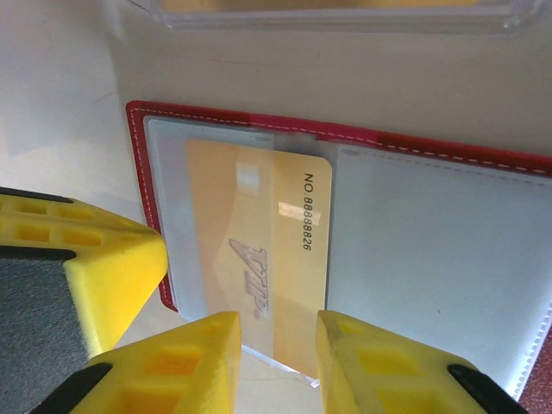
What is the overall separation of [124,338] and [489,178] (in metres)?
0.245

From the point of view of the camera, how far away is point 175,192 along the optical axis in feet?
0.469

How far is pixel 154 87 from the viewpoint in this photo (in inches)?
5.08

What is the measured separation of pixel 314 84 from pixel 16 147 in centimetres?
22.7

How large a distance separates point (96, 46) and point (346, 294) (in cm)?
14.0

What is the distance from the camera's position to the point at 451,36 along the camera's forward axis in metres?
0.072

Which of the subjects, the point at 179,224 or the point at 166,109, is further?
the point at 179,224

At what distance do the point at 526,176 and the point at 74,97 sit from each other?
0.599 ft

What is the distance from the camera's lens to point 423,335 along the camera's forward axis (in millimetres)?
101

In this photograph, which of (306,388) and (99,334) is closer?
(99,334)

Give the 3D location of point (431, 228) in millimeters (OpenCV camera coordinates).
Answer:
(41, 6, 89)

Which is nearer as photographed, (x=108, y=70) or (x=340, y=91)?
(x=340, y=91)

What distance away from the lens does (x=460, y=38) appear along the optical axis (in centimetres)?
7.1

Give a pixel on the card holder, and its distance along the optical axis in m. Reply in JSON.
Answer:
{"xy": [143, 172], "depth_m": 0.149}

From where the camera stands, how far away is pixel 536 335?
0.272 feet

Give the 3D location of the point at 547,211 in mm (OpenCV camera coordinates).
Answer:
(60, 1, 73)

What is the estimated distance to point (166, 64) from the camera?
121mm

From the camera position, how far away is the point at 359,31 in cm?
8.2
